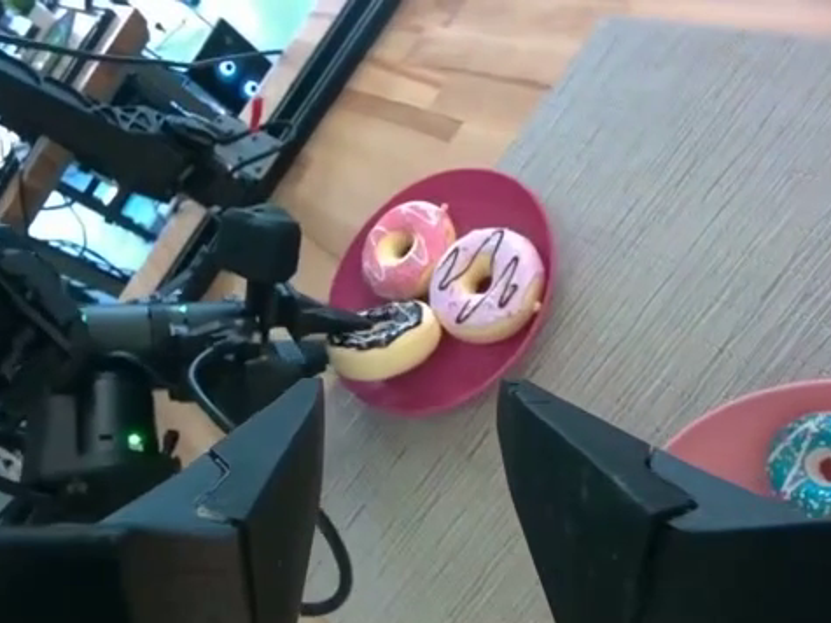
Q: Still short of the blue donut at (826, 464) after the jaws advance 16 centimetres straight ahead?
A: no
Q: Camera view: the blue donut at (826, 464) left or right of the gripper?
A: right
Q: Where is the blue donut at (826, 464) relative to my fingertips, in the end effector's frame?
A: right 18.4 centimetres, down 8.8 centimetres and forward 10.6 centimetres
